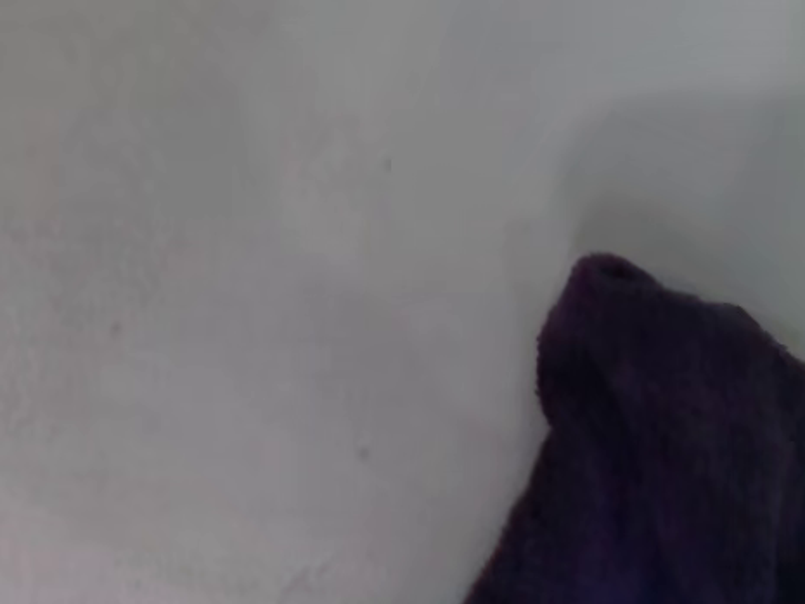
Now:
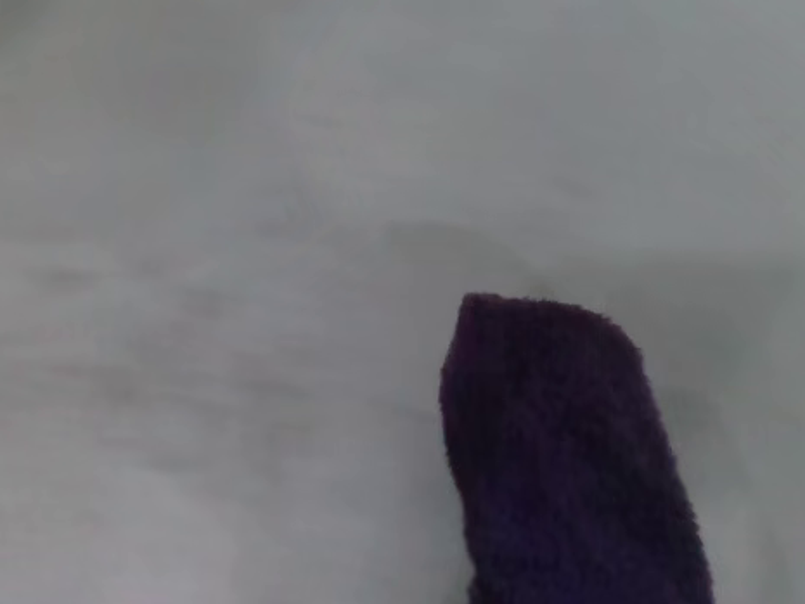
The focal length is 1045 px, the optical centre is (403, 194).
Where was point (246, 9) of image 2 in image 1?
out of view
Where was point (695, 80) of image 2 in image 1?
out of view
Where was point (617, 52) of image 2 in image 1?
out of view
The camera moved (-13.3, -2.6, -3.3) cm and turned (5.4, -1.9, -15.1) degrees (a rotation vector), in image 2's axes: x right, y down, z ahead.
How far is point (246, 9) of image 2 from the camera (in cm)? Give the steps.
Match in image 1: out of view, so can't triangulate
Depth by eye: about 26.2 cm
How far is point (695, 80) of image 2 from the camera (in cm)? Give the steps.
Match in image 1: out of view, so can't triangulate
Depth by eye: about 27.9 cm
